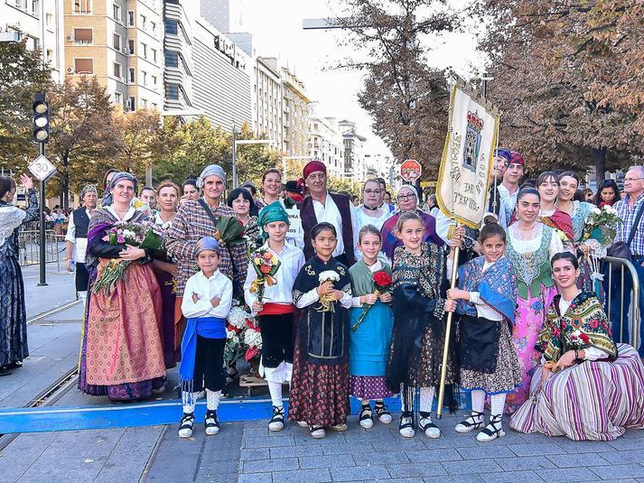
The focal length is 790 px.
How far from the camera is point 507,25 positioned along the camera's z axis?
22.6 metres

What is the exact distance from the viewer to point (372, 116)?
28.6 metres

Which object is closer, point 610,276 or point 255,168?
point 610,276

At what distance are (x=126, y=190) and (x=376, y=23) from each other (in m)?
21.0

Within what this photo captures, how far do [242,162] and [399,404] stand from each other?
5970 centimetres

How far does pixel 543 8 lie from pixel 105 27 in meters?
49.8

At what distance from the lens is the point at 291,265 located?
19.6ft

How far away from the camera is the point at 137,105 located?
6584 centimetres

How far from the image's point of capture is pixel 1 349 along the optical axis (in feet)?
25.5

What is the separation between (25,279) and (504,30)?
15088mm

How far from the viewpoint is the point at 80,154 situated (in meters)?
39.2

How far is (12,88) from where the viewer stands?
1251 inches

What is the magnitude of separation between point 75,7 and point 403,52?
41.0 m

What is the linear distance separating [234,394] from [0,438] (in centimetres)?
199

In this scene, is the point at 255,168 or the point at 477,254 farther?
the point at 255,168

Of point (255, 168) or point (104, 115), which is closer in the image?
point (104, 115)

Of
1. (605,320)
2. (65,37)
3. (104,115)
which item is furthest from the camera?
(65,37)

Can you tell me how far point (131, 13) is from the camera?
65159 mm

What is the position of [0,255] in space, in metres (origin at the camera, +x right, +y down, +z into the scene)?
(-3.16, 0.14, 7.86)

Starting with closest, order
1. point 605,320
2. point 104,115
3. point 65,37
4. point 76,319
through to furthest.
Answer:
1. point 605,320
2. point 76,319
3. point 104,115
4. point 65,37

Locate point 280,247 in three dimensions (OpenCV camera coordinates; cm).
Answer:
(-32, 5, 602)

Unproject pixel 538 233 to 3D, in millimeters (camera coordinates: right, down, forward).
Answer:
(1674, -62, 6025)

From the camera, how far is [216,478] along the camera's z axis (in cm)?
479
